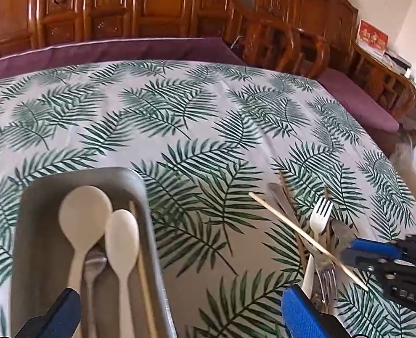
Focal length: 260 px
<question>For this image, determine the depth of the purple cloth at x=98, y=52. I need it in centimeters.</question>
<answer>87.3 cm</answer>
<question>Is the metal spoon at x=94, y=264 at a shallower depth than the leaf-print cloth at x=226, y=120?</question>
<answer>yes</answer>
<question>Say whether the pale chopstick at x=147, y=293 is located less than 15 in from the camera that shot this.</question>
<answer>yes</answer>
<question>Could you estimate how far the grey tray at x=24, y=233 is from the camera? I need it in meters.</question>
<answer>0.182 m</answer>
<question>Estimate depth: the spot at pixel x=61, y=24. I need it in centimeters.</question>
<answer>91.4 cm</answer>
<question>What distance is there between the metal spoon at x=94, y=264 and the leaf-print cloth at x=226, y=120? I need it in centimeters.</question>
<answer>31.4 cm</answer>
